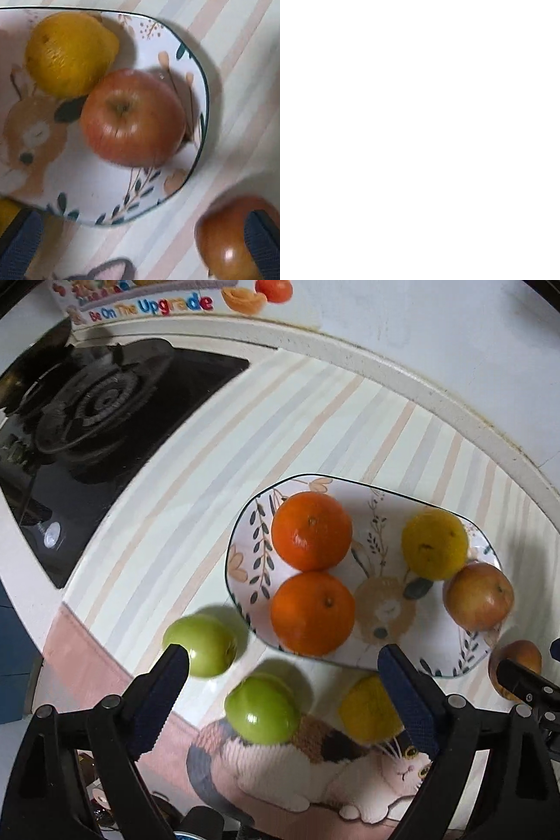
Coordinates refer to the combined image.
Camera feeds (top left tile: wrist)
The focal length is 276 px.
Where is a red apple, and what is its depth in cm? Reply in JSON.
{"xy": [132, 117], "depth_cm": 14.5}
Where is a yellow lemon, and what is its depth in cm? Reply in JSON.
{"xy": [70, 53], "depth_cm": 16.0}
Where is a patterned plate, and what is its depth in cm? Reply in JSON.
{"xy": [99, 199], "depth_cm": 19.7}
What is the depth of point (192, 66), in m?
0.19
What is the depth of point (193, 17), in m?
0.22
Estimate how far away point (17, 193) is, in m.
0.20
